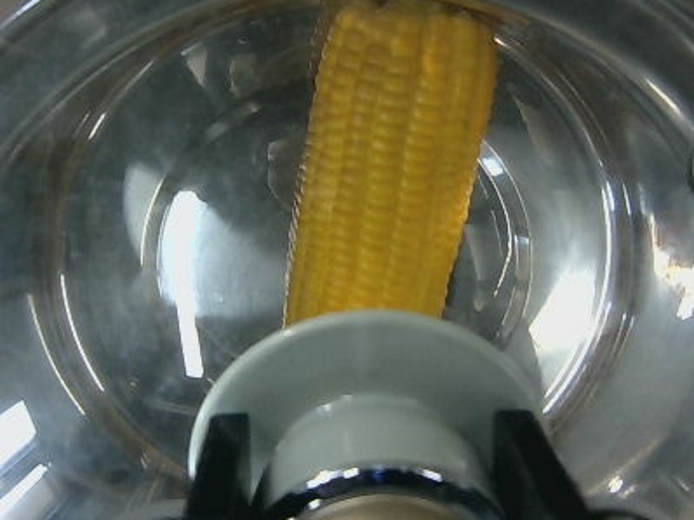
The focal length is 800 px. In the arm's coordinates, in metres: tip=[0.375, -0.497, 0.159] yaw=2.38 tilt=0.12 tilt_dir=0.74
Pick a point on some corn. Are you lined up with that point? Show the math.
Corn: pixel (404, 87)
Spot straight below the gripper: (355, 311)
Offset right in the picture ≈ 0.014 m
Offset up in the picture ≈ 0.064 m
Picture right, in the arm's axes = (cos(yaw), sin(yaw)) = (cos(2.38), sin(2.38)) = (-0.724, 0.690)
Picture up, in the arm's axes = (-sin(yaw), cos(yaw)) = (-0.690, -0.724)
Move = offset right × picture right + offset up × picture up = 0.014 × (-0.724, 0.690) + 0.064 × (-0.690, -0.724) = (-0.054, -0.037) m
Target = tip + move = (0.375, -0.497) + (-0.054, -0.037) = (0.321, -0.534) m
Distance to move = √((-0.054)² + (-0.037)²) = 0.065 m
Lined up (within 0.02 m)? 0.065 ≥ 0.02, so no
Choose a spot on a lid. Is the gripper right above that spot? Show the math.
Lid: pixel (60, 193)
Spot straight below the gripper: (355, 311)
Offset right in the picture ≈ -0.085 m
Offset up in the picture ≈ 0.032 m
Picture right, in the arm's axes = (cos(yaw), sin(yaw)) = (cos(2.38), sin(2.38)) = (-0.724, 0.690)
Picture up, in the arm's axes = (-sin(yaw), cos(yaw)) = (-0.690, -0.724)
Move = offset right × picture right + offset up × picture up = -0.085 × (-0.724, 0.690) + 0.032 × (-0.690, -0.724) = (0.039, -0.082) m
Target = tip + move = (0.375, -0.497) + (0.039, -0.082) = (0.414, -0.579) m
Distance to move = √(0.039² + (-0.082)²) = 0.091 m
Lined up (within 0.02 m)? 0.091 ≥ 0.02, so no
